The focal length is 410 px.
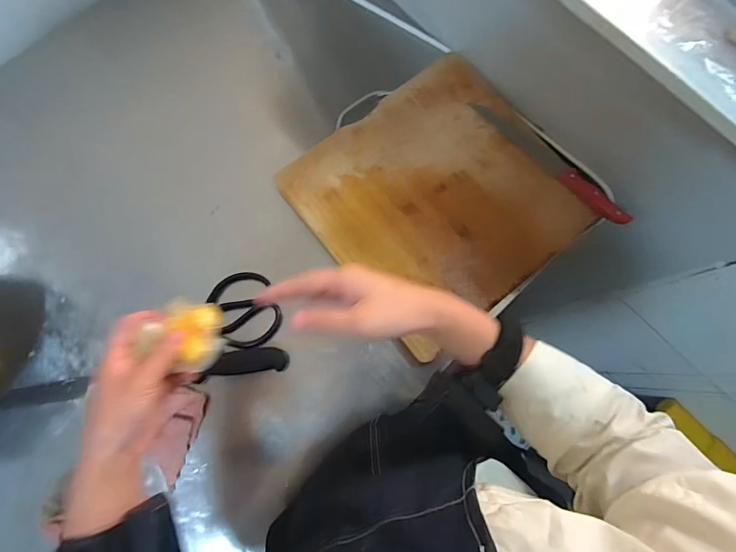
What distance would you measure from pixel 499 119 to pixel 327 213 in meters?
0.299

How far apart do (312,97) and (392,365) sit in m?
0.740

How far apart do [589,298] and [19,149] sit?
1.127m

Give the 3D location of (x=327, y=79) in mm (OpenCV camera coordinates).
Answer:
(-98, -468, 986)

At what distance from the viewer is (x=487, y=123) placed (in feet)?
2.055

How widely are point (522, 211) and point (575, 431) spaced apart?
1.117ft

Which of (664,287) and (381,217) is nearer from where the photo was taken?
(381,217)

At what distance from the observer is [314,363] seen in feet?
1.864

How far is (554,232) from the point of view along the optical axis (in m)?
0.581

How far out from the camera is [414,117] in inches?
24.57

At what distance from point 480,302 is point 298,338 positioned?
0.255m

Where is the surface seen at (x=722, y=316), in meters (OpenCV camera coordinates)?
(0.549, 0.062, 0.642)

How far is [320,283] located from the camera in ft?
1.151

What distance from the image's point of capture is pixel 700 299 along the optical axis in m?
0.646

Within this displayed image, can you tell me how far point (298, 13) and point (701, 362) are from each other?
105.4cm

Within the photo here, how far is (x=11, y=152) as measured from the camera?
2.451 ft

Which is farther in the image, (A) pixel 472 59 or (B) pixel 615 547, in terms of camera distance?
(A) pixel 472 59

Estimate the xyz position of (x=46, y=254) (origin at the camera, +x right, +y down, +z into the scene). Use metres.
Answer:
(-0.660, -0.045, 0.851)

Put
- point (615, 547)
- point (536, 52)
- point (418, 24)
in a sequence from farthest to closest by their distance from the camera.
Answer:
point (418, 24), point (536, 52), point (615, 547)

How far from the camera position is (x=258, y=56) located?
948 mm

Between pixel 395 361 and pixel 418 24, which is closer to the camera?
pixel 395 361

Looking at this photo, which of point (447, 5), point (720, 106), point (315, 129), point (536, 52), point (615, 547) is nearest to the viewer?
point (615, 547)

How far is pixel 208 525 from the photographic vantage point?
511 mm
